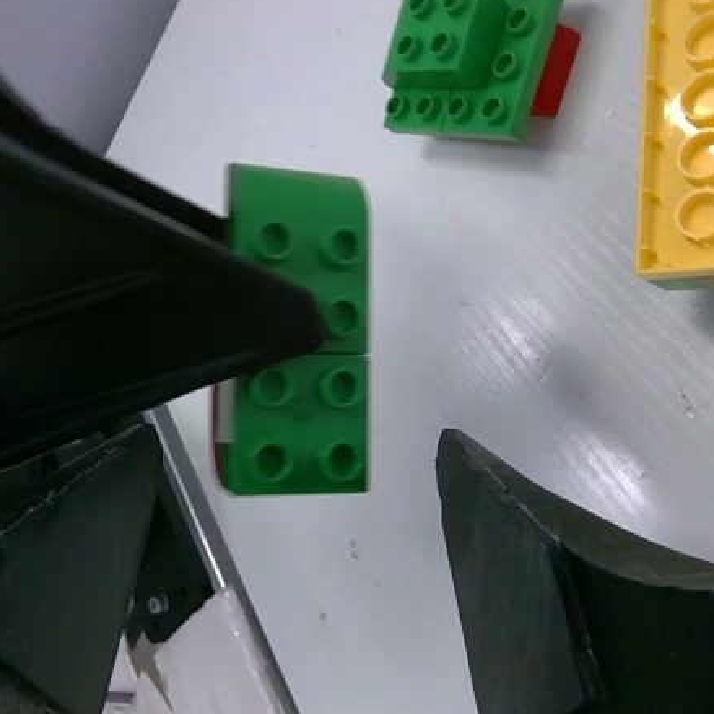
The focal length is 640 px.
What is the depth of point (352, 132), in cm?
32.7
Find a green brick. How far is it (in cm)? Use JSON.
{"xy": [300, 410], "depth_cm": 13.7}
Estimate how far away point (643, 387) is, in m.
0.218
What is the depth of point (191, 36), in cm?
44.6
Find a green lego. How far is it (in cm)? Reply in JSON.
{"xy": [503, 31], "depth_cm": 23.3}
